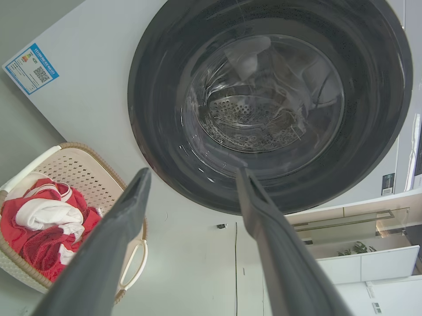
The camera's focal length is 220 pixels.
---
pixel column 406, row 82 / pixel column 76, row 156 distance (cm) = 58
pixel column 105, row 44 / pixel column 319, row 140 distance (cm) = 45
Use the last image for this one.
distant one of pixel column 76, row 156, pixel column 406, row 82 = pixel column 76, row 156
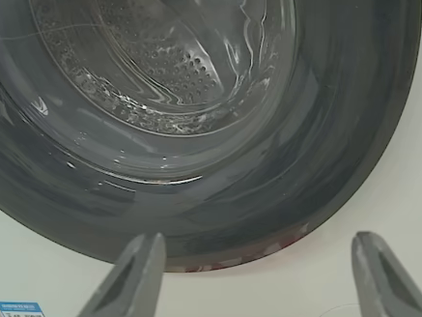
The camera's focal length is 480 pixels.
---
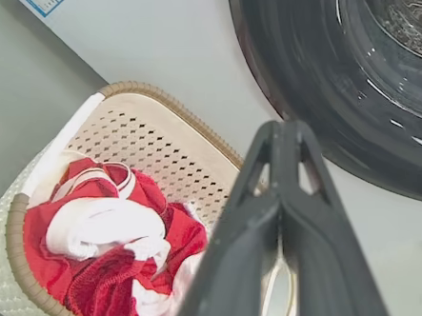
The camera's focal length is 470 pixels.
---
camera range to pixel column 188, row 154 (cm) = 55
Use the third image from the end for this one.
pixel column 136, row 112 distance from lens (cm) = 40
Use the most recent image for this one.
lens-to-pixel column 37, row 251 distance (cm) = 47
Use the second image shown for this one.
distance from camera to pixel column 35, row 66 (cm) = 54
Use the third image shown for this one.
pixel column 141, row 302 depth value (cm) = 51
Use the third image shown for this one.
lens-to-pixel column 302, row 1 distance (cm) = 42
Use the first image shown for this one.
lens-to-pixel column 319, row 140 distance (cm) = 45
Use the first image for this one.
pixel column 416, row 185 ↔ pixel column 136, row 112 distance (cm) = 62
